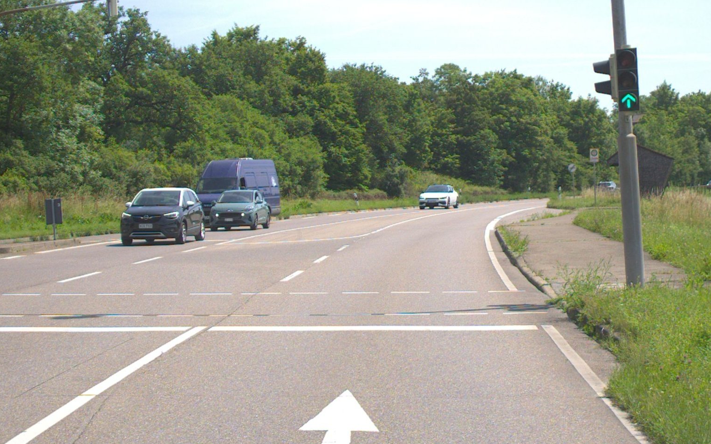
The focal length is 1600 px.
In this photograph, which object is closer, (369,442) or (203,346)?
(369,442)

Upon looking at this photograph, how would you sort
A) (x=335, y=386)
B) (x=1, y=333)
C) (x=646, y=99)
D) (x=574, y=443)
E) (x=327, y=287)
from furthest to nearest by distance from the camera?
(x=327, y=287), (x=646, y=99), (x=1, y=333), (x=335, y=386), (x=574, y=443)

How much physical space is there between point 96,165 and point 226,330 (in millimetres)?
63150

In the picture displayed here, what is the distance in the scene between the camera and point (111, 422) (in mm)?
10382

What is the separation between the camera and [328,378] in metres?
12.7

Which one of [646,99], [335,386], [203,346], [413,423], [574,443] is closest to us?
[574,443]

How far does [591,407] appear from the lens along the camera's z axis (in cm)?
1108

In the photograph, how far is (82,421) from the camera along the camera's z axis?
1034 centimetres

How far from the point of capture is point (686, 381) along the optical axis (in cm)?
1078

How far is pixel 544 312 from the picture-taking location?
61.8ft

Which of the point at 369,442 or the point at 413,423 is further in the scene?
the point at 413,423

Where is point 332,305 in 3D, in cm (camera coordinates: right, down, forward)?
(-29, 105, 2032)

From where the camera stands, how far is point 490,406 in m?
11.2

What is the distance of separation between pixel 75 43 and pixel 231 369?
67154mm

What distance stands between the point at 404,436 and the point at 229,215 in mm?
48638

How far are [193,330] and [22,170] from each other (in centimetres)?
5814

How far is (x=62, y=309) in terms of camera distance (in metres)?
19.8

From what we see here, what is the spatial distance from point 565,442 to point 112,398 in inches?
138

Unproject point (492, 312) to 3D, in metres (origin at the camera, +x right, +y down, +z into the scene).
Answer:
(1.62, 1.06, 18.87)

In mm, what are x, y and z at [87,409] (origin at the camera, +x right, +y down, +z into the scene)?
(-1829, 1270, 10920)

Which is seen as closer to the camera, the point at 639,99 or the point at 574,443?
the point at 574,443

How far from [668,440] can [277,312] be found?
1004cm

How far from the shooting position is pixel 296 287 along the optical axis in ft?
78.2
